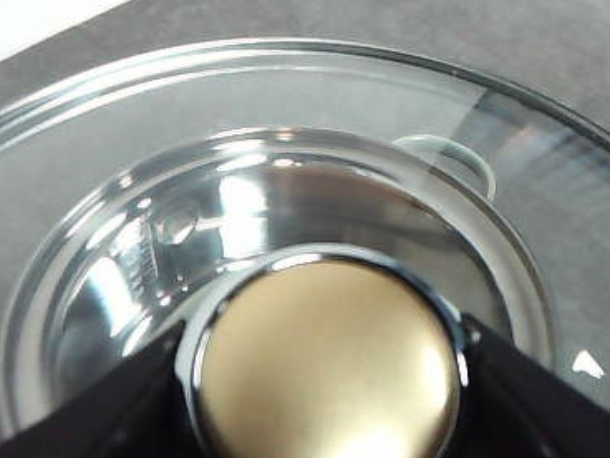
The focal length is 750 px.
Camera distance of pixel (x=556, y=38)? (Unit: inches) 27.4 inches
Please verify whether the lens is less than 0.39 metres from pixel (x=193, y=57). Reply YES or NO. YES
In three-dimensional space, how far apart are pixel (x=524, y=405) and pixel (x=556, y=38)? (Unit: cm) 66.5 centimetres
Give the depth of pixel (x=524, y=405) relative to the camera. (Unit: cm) 9.7 centimetres
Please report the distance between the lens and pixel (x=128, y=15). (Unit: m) 0.727 metres
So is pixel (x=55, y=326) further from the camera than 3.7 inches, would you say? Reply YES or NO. YES
